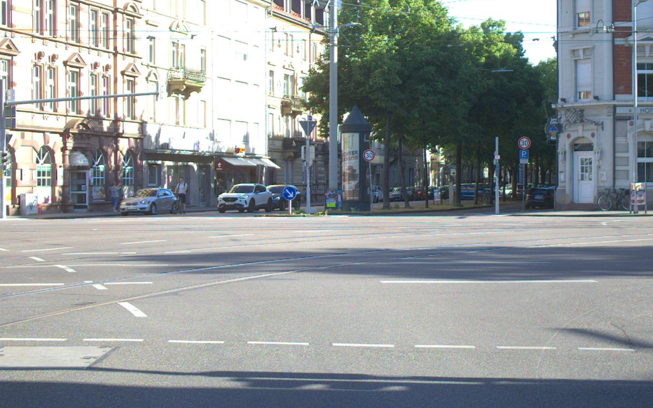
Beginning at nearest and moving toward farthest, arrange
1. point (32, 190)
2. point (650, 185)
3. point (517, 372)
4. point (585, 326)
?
point (517, 372), point (585, 326), point (650, 185), point (32, 190)

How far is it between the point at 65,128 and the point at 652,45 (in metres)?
29.8

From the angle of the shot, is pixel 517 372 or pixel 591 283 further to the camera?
pixel 591 283

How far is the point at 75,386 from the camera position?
28.2ft

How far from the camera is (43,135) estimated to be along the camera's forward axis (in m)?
64.2

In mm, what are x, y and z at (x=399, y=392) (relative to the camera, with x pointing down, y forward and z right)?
(1270, 8680, 499)

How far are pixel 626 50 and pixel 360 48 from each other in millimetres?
15293

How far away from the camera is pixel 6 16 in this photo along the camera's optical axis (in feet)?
199

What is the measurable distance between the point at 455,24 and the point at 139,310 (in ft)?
190

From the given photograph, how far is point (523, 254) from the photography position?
2251 centimetres

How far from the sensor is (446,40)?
228 ft

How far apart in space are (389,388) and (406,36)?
59683 mm

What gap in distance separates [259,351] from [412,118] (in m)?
63.7

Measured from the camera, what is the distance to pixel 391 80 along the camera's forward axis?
65.8 m

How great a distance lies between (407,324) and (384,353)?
190 cm

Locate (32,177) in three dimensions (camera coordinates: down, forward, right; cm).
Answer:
(-129, 6313, -1450)

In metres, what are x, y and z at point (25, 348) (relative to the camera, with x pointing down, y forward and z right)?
(1.17, 10.50, -2.46)

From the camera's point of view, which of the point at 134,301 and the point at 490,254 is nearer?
the point at 134,301

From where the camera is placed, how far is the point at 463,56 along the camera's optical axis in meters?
69.1

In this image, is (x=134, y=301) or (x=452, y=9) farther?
(x=452, y=9)

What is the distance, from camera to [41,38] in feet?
210

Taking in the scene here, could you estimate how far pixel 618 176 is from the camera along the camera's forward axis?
189 feet

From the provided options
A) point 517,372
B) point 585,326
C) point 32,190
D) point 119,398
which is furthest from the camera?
point 32,190
